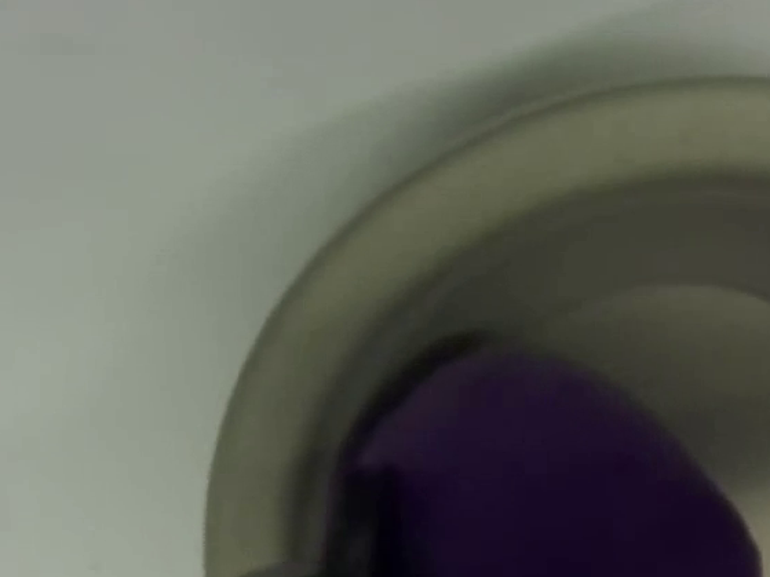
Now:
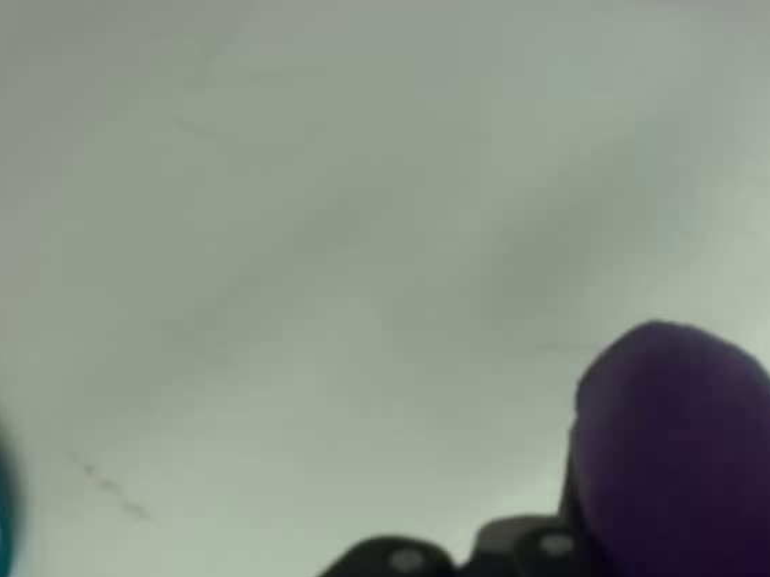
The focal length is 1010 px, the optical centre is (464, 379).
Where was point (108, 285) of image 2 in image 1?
out of view
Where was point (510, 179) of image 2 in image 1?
out of view
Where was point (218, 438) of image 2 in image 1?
out of view
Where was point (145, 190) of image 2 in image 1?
out of view
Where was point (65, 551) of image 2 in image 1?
out of view
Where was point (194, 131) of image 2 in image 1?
out of view
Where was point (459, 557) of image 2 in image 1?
on the gripper
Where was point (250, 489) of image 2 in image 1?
out of view
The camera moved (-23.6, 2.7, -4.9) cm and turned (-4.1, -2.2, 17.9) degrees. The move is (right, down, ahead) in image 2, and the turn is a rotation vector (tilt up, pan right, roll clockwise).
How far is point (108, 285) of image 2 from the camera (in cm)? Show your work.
Same point in image 1: out of view, so can't triangulate
Depth by eye ≈ 24.7 cm
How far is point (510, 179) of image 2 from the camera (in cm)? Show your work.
Same point in image 1: out of view, so can't triangulate
Depth by eye ≈ 24.0 cm
